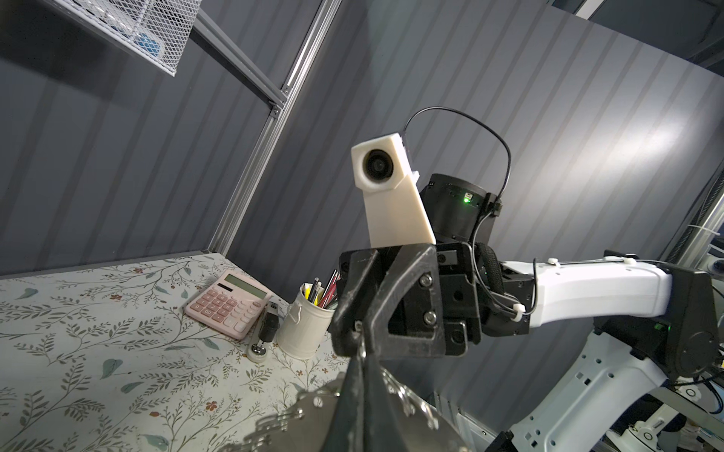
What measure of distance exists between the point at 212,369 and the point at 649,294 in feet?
1.931

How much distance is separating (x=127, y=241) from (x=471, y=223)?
657 millimetres

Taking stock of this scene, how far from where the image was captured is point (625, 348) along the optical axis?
323mm

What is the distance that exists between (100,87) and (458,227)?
0.537m

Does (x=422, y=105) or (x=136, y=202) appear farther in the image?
(x=422, y=105)

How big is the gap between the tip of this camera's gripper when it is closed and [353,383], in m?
0.017

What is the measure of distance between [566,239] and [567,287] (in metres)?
0.434

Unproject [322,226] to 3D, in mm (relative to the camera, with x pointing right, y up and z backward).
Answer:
(-114, -1, -728)

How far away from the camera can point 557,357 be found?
0.622 meters

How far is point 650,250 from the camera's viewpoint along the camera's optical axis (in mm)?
585

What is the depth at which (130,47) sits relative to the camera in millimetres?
288

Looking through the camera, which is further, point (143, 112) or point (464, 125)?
point (464, 125)

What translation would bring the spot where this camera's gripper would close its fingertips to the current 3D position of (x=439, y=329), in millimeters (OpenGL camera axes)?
(51, -11, -70)

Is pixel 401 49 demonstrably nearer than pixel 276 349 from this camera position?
No

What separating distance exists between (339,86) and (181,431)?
74.3cm

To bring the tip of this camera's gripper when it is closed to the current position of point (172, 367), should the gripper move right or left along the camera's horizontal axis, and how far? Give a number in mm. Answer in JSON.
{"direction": "left", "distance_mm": 275}

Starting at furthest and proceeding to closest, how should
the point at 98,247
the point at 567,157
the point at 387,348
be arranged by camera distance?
the point at 567,157
the point at 98,247
the point at 387,348

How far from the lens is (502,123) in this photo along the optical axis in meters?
0.639

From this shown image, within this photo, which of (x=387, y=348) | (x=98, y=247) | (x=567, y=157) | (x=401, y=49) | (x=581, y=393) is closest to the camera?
(x=387, y=348)

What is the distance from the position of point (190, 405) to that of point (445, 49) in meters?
0.855

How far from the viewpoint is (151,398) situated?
32.0cm

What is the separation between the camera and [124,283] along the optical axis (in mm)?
459

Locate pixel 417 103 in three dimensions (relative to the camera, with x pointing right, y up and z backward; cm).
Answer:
(14.6, 30.7, -67.7)

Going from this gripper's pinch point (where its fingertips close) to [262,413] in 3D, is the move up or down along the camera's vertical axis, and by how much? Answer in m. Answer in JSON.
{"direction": "down", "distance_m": 0.210}

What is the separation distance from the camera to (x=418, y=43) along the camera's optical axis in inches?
26.56

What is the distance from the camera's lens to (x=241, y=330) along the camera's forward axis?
48.7 centimetres

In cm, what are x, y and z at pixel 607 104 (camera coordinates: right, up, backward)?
(57.7, 26.7, -59.7)
